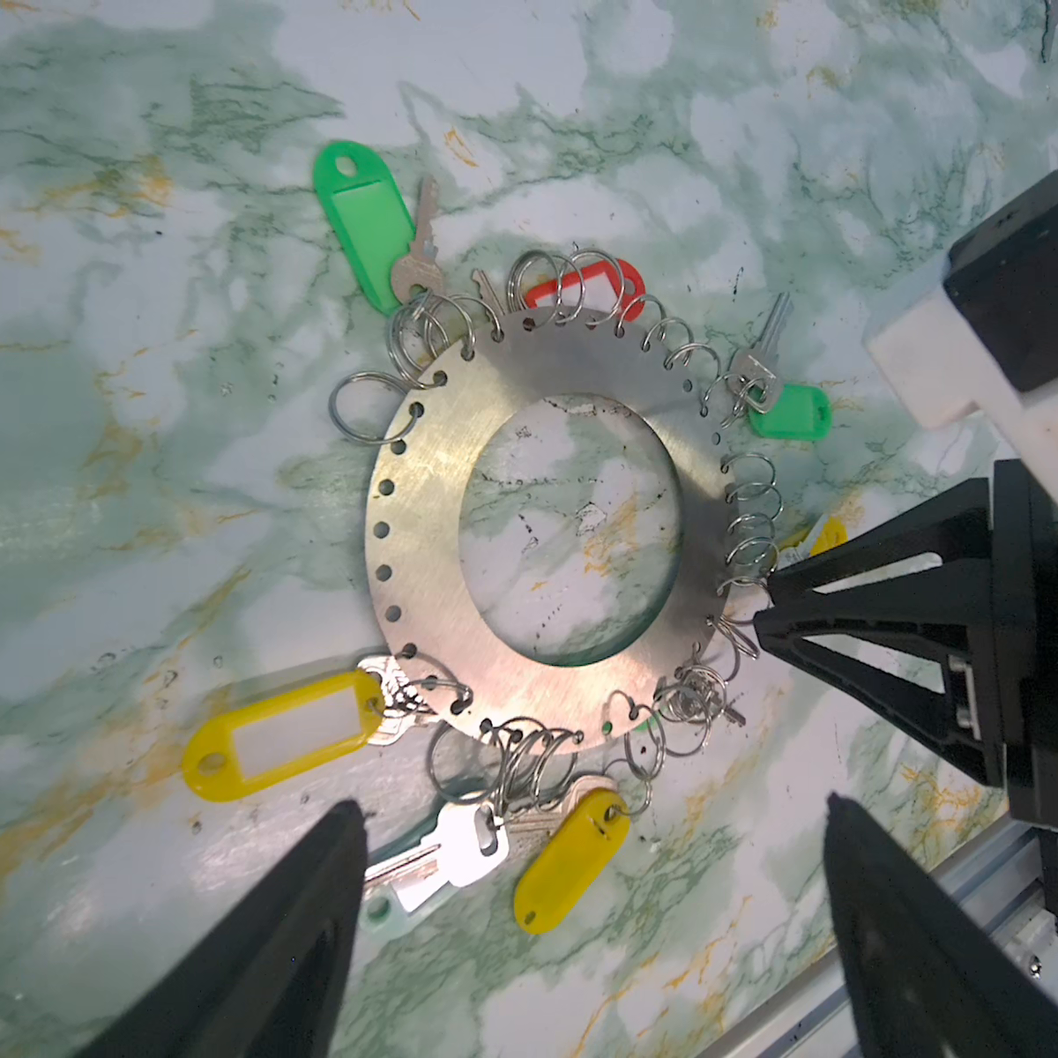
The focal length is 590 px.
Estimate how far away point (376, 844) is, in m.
0.173
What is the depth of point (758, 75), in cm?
24.7
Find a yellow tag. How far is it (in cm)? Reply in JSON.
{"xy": [286, 732], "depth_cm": 15.8}
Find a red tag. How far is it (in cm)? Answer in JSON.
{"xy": [590, 280], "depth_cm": 20.8}
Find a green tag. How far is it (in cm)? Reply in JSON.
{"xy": [365, 219], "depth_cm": 16.9}
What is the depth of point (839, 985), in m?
0.268
